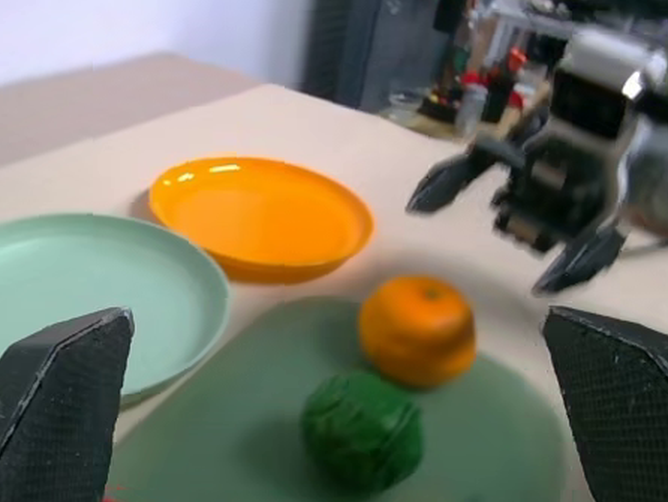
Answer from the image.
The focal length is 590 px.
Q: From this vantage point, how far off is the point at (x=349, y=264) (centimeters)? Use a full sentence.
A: The camera is separated from the point at (x=349, y=264) by 48.8 cm.
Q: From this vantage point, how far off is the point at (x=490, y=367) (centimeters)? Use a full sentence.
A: The camera is separated from the point at (x=490, y=367) by 40.1 cm.
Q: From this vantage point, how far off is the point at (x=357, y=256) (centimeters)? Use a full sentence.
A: The camera is separated from the point at (x=357, y=256) by 50.3 cm.
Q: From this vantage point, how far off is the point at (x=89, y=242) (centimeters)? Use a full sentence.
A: The camera is separated from the point at (x=89, y=242) by 42.5 cm.
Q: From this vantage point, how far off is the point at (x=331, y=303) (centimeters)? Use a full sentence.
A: The camera is separated from the point at (x=331, y=303) by 43.0 cm.
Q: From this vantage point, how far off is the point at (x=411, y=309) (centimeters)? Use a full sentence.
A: The camera is separated from the point at (x=411, y=309) by 35.5 cm.
